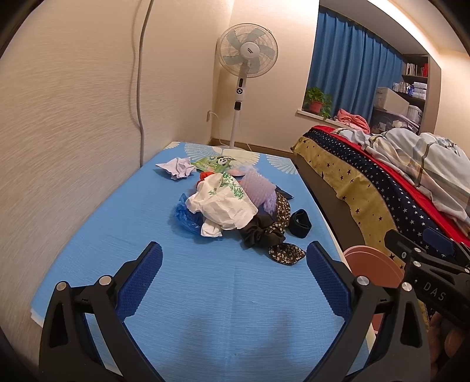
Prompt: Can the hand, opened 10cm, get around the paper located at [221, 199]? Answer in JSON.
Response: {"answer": true}

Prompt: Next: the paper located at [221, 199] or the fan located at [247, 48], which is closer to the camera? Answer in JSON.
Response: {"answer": "paper"}

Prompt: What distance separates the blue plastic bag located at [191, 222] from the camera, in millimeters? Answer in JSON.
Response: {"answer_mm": 290}

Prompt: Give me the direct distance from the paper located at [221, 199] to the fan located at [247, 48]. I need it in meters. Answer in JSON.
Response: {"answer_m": 1.179}

